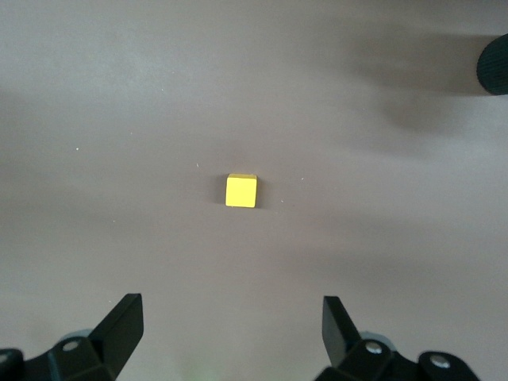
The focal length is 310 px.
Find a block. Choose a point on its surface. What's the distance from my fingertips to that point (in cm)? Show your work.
Where the fingertips would meet: at (235, 303), depth: about 16.4 cm
Block: at (240, 191), depth: about 51.3 cm
Ahead = object depth - fingertip depth = 51.3 - 16.4 = 34.9 cm
Right of the fingertips: about -1.4 cm
Down from the fingertips: about -6.0 cm
Straight-line distance = sqrt(ahead^2 + right^2 + down^2) = sqrt(34.9^2 + (-1.4)^2 + (-6.0)^2) = 35.4 cm
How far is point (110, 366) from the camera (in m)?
0.120
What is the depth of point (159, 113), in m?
0.542
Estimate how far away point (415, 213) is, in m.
0.569
